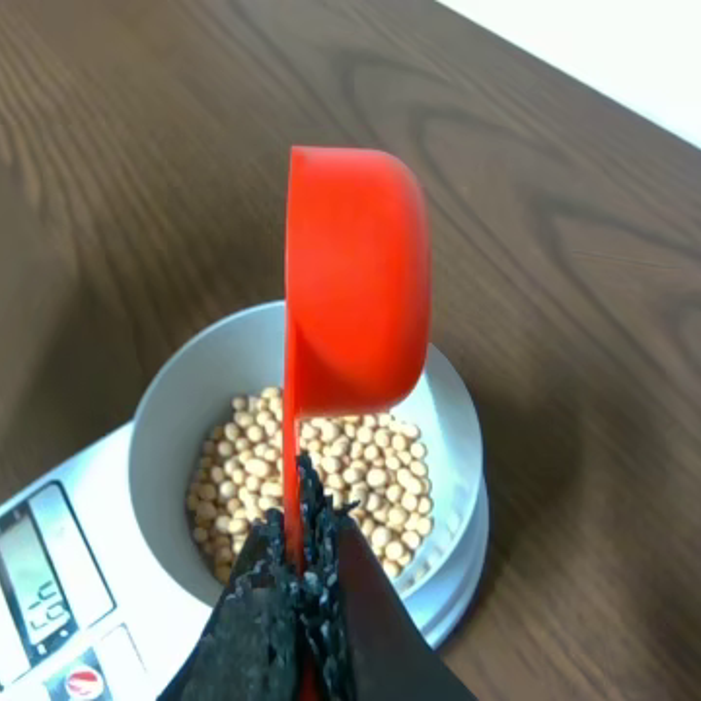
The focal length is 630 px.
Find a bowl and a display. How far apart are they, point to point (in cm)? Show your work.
Bowl: at (228, 363), depth ≈ 25.0 cm
Display: at (26, 563), depth ≈ 26.9 cm
Offset across the image ≈ 12.4 cm
Depth offset = 26.9 - 25.0 = 1.9 cm
Distance = √(offset across the image² + depth offset²) = √(12.4² + 1.9²) = 12.5 cm
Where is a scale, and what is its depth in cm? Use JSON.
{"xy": [82, 620], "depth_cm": 25.2}
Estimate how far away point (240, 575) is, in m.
0.08
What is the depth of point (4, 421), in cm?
33.1
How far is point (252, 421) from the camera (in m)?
0.26
